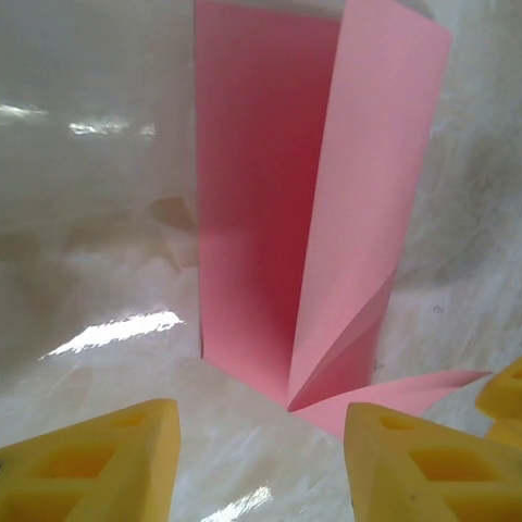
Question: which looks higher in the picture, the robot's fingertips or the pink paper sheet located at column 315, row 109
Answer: the pink paper sheet located at column 315, row 109

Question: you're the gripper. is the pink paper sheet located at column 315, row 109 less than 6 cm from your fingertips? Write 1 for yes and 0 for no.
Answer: 0

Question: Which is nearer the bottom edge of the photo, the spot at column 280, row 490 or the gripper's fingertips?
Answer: the spot at column 280, row 490

